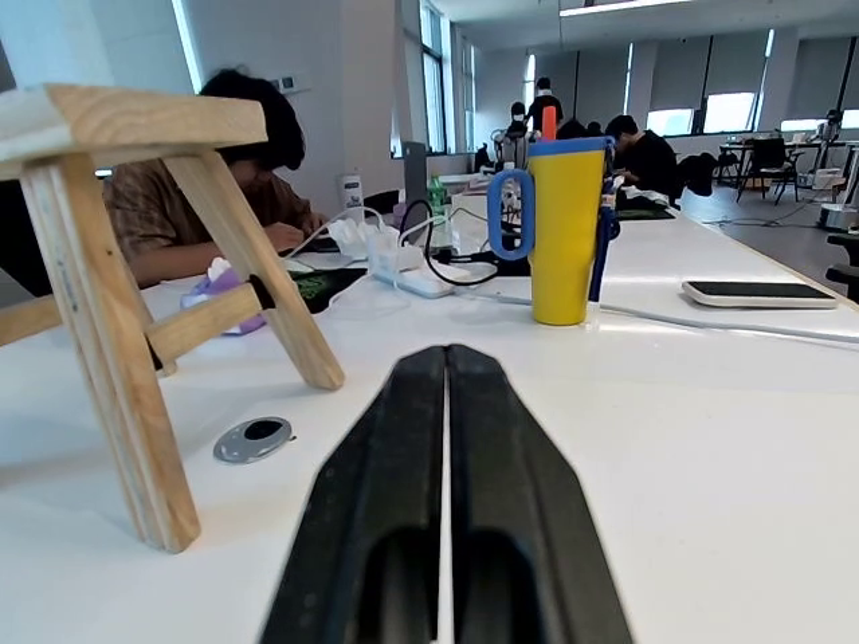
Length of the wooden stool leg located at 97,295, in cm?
About 21.1 cm
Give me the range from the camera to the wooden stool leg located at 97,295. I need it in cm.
About 20.5 cm
